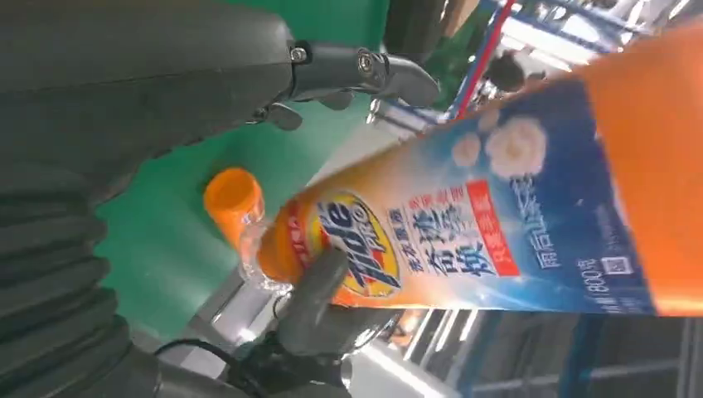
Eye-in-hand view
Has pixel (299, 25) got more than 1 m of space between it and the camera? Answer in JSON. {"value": false}
